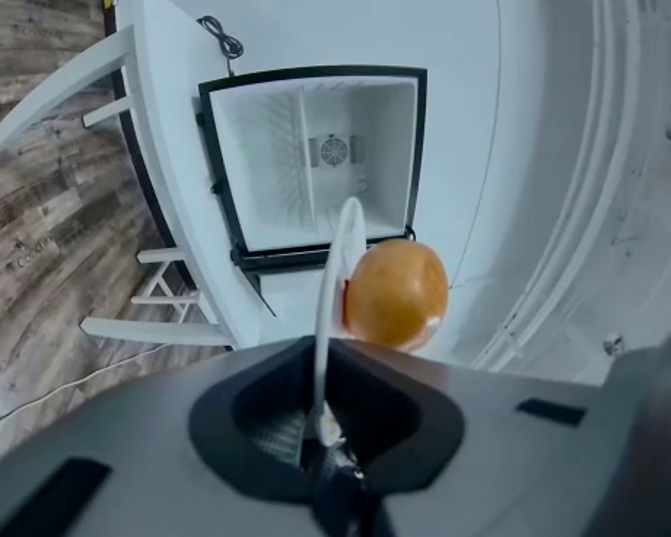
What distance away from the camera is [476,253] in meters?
1.677

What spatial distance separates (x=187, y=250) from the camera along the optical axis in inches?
15.23

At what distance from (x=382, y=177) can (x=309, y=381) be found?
61.4 cm

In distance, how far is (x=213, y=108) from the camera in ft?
1.026

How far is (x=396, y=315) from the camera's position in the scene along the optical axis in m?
0.132

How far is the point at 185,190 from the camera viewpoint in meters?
0.321

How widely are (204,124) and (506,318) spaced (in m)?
2.638

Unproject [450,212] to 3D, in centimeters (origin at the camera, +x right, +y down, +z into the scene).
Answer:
(78.4, -36.2, 137.7)

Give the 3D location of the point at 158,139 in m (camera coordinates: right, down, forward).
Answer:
(-0.277, -0.192, 0.244)

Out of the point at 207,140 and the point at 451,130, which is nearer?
the point at 207,140

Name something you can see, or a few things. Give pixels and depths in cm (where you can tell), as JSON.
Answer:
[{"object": "food", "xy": [396, 291]}, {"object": "fridge", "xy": [317, 156], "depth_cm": 59.6}, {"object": "white plate", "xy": [337, 264]}]

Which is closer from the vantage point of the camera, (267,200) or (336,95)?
(336,95)

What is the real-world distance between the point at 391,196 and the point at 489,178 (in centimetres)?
118.1

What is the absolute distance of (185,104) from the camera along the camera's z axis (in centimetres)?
28.6

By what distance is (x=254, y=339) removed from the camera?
671 millimetres

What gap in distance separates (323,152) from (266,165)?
0.579ft

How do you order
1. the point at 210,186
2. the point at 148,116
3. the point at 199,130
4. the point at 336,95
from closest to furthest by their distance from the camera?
1. the point at 148,116
2. the point at 199,130
3. the point at 210,186
4. the point at 336,95

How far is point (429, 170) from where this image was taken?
115.8cm
